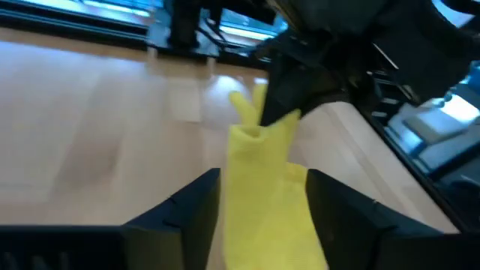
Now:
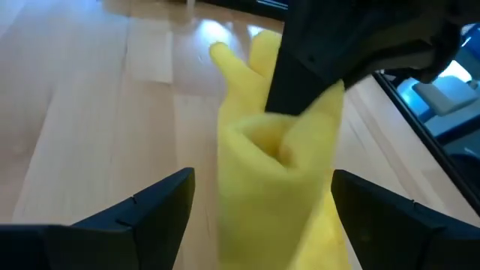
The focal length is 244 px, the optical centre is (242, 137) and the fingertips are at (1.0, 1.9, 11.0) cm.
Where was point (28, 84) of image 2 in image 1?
[105, 126]
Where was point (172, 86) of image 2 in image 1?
[200, 124]
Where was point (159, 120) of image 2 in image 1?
[192, 148]
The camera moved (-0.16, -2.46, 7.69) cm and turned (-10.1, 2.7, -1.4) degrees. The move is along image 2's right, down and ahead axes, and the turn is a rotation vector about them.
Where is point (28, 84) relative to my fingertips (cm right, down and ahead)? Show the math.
In image 1: (105, 126)
Lens distortion: small
Without the rotation = (105, 126) rotated by (10.1, -2.7, 1.4) degrees = (87, 77)
Parallax in x = 87 - 28 = 59 px
Pixels from centre = 87 - 242 = -155 px
Depth = (focal length * move right - pixels from centre * move ahead) / parallax = (244 * (-0.16) - (-155) * 7.69) / 59 = (-39.04 - (-1191.95)) / 59 = 1152.91 / 59 = 19.5 cm
Right of the camera: about -17.4 cm
Down from the camera: about -4.3 cm
From the fingertips = (right, down, depth) - fingertips = (-17.4, -4.3, 19.5) - (1.0, 1.9, 11.0) = (-18.4, -6.2, 8.5) cm
Between the fingers? no
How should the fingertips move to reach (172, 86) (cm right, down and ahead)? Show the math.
In image 1: (200, 124)
Lens distortion: small
Without the rotation = (200, 124) rotated by (10.1, -2.7, 1.4) degrees = (188, 78)
Parallax in x = 188 - 172 = 16 px
Pixels from centre = 188 - 242 = -54 px
Depth = (focal length * move right - pixels from centre * move ahead) / parallax = (244 * (-0.16) - (-54) * 7.69) / 16 = (-39.04 - (-415.26)) / 16 = 376.22 / 16 = 23.5 cm
Right of the camera = (x - centre x) * depth / focal length = (172 - 242) * 23.5 / 244 = -6.7 cm
Down from the camera = (y - centre y) * depth / focal length = (86 - 137) * 23.5 / 244 = -4.9 cm
From the fingertips = (right, down, depth) - fingertips = (-6.7, -4.9, 23.5) - (1.0, 1.9, 11.0) = (-7.7, -6.8, 12.5) cm
Between the fingers? no
